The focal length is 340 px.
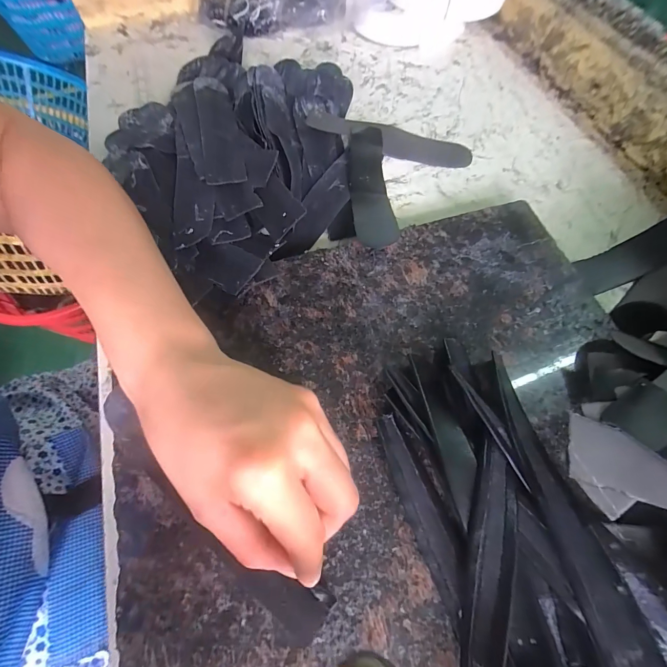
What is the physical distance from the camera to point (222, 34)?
46.6 cm

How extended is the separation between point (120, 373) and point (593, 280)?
36.2cm

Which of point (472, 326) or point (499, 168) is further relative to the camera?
point (499, 168)

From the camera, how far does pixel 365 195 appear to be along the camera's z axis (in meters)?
0.327

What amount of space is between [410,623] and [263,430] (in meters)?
0.137

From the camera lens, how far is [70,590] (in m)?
0.253

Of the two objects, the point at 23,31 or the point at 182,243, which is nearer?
the point at 182,243

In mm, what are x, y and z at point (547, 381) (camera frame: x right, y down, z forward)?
(145, 33, 228)

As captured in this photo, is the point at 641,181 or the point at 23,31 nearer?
the point at 641,181

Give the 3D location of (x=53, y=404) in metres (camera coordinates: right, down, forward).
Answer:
(-0.277, 0.070, 0.332)

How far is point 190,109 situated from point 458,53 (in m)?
0.332

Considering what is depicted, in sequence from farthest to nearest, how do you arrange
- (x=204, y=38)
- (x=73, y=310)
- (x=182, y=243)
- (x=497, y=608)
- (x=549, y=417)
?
(x=73, y=310) > (x=204, y=38) > (x=182, y=243) > (x=549, y=417) > (x=497, y=608)

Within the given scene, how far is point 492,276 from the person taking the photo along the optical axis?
0.263 meters

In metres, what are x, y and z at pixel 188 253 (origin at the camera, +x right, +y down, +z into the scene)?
(-0.118, -0.065, 0.275)

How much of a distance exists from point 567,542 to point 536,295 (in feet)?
0.533

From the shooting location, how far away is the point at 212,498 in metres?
0.155

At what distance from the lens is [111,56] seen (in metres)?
0.453

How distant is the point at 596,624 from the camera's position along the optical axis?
15.8 centimetres

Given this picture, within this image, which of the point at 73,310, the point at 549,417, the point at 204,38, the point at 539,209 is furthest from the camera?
the point at 73,310

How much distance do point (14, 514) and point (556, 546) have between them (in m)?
0.347

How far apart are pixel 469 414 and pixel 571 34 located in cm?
43.9

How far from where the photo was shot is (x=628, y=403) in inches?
7.35

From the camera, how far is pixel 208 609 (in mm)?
182
